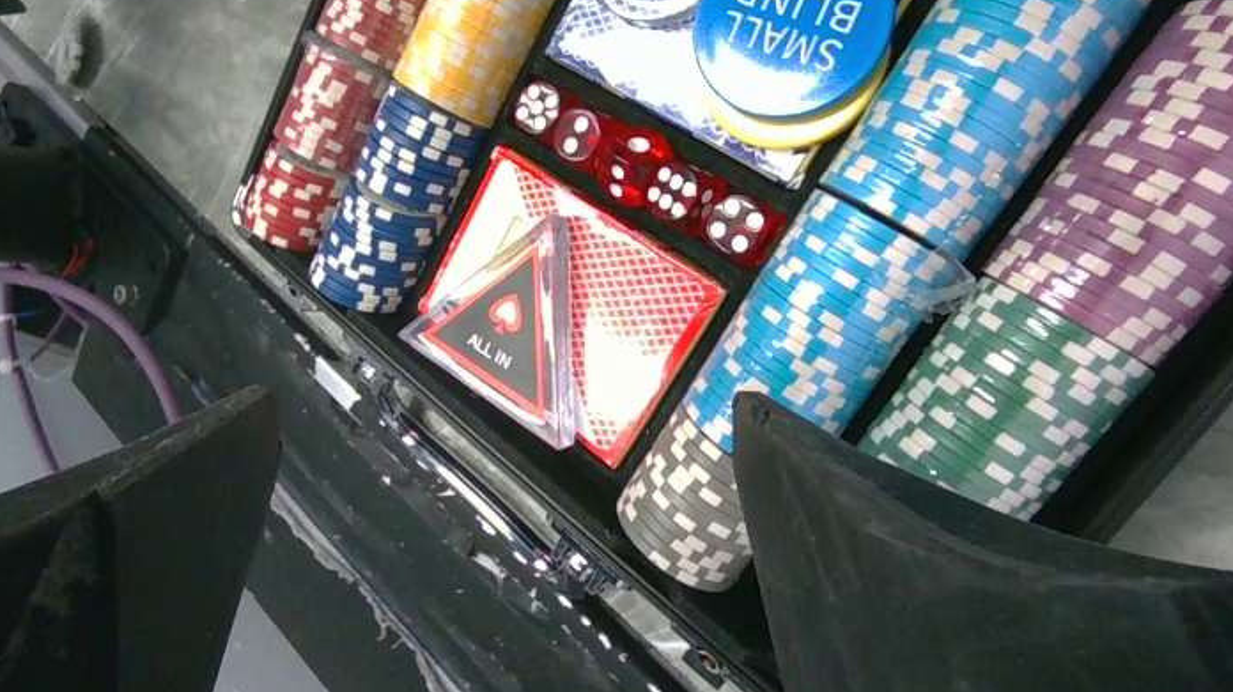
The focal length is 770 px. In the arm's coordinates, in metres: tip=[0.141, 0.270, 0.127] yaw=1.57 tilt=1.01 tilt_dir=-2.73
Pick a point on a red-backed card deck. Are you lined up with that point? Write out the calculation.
Red-backed card deck: at (645, 299)
Where the gripper would land, going straight down: (678, 379)
Offset right in the picture ~ -0.010 m
Offset up in the picture ~ 0.023 m
Picture right, in the arm's axes = (cos(yaw), sin(yaw)) = (cos(1.57), sin(1.57)) = (0.001, 1.000)
Picture up, in the arm's axes = (-sin(yaw), cos(yaw)) = (-1.000, 0.001)
Move = offset right * picture right + offset up * picture up = -0.010 * (0.001, 1.000) + 0.023 * (-1.000, 0.001) = (-0.023, -0.010) m
Goal = tip + move = (0.141, 0.270) + (-0.023, -0.010) = (0.118, 0.260) m
Distance to move = sqrt((-0.023)**2 + (-0.010)**2) = 0.025 m
Lined up (within 0.02 m)? 0.025 >= 0.02, so no
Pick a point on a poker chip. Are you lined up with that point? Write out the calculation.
Poker chip: at (1040, 4)
Where the gripper would land, going straight down: (678, 379)
Offset right in the picture ~ 0.090 m
Offset up in the picture ~ 0.083 m
Picture right, in the arm's axes = (cos(yaw), sin(yaw)) = (cos(1.57), sin(1.57)) = (0.001, 1.000)
Picture up, in the arm's axes = (-sin(yaw), cos(yaw)) = (-1.000, 0.001)
Move = offset right * picture right + offset up * picture up = 0.090 * (0.001, 1.000) + 0.083 * (-1.000, 0.001) = (-0.083, 0.090) m
Goal = tip + move = (0.141, 0.270) + (-0.083, 0.090) = (0.058, 0.360) m
Distance to move = sqrt((-0.083)**2 + 0.090**2) = 0.122 m
Lined up (within 0.02 m)? 0.122 >= 0.02, so no
